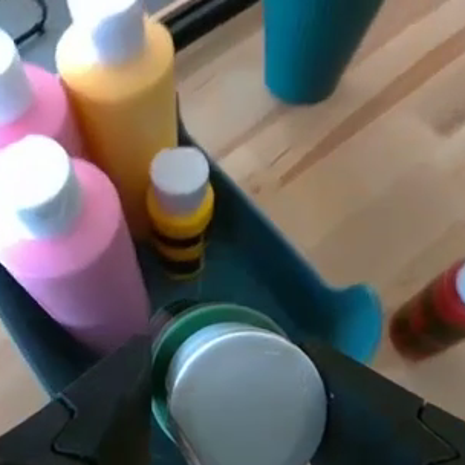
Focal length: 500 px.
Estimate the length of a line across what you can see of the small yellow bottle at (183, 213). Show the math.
True size ≈ 3.0 cm
Endpoints: (149, 213), (211, 213)
Size in pixels = 211 − 149 = 62 px
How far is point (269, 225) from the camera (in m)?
0.266
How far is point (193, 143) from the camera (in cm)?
30.0
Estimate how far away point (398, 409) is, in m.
0.070
